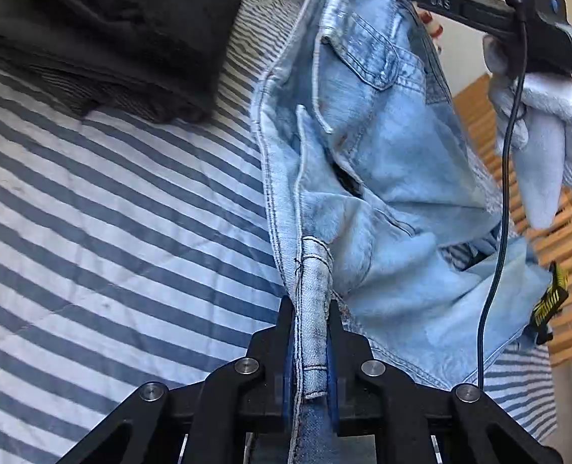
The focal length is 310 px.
grey-and-white striped bed pixel - (56, 234)
distance from camera to the spot at pixel (250, 327) - 0.179 m
the spot at pixel (158, 345) distance from lens - 0.146 m
